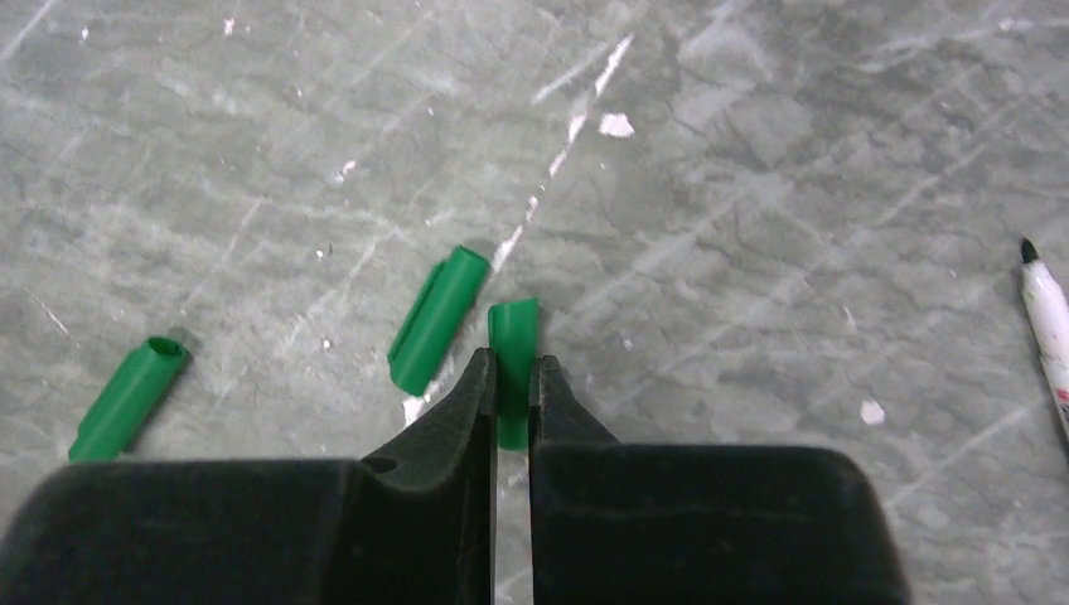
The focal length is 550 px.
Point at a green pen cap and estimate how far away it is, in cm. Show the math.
Location: (154, 364)
Endpoints: (105, 387), (146, 417)
Size in the image = sqrt((146 - 105)^2 + (417 - 387)^2) = 51 px
Real size: about 1.3 cm
Depth = focal length * real size / size in the image = 550 * 1.3 / 51 = 14.0 cm
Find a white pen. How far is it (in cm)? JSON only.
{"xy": [1040, 290], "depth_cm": 14.8}
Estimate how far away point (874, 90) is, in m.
0.14
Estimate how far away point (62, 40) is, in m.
0.14
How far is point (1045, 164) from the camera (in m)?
0.15
